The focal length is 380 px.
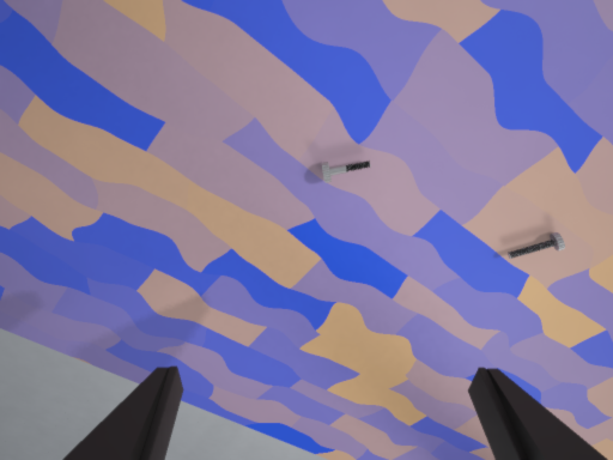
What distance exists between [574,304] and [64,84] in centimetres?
29.6

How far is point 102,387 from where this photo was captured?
164.6 cm

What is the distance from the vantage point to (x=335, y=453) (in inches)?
13.35

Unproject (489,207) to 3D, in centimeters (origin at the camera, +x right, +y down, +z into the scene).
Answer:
(9.3, -1.1, 19.3)

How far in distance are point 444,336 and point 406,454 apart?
159 mm

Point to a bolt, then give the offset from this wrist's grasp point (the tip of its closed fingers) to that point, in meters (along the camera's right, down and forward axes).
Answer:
[341,169], offset (0.011, -0.067, 0.075)

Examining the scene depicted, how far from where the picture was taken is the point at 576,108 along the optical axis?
0.164 m

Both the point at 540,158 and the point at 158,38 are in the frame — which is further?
the point at 540,158

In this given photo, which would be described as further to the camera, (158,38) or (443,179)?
(443,179)

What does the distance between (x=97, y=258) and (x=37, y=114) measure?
83 millimetres

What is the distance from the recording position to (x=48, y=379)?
1.620 meters

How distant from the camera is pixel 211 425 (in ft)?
5.917

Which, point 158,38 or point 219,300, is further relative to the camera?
point 219,300

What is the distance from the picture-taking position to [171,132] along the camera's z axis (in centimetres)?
17.4

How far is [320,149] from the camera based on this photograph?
0.177 metres

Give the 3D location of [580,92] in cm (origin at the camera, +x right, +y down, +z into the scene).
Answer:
(11.6, -5.8, 16.0)

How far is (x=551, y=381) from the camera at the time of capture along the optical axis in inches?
10.74
